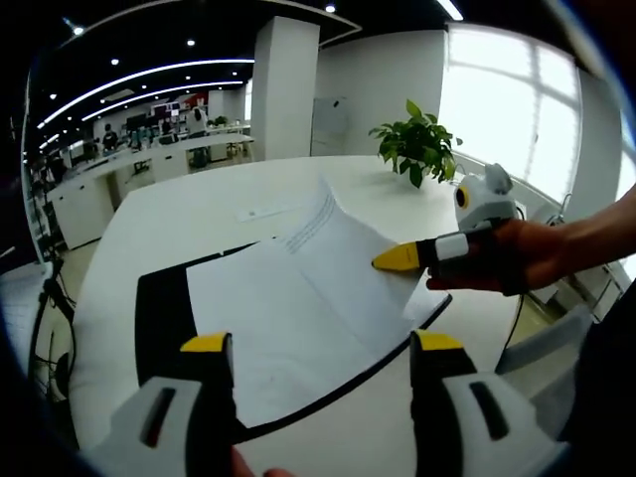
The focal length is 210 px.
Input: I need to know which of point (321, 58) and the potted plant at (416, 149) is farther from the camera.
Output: point (321, 58)
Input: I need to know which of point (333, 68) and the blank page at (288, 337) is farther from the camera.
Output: point (333, 68)
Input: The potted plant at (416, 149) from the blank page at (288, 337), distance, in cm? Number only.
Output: 81.5
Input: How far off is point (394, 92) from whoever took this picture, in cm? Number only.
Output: 214.9
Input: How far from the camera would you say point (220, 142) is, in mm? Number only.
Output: 1977
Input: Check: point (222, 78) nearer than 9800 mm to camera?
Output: yes
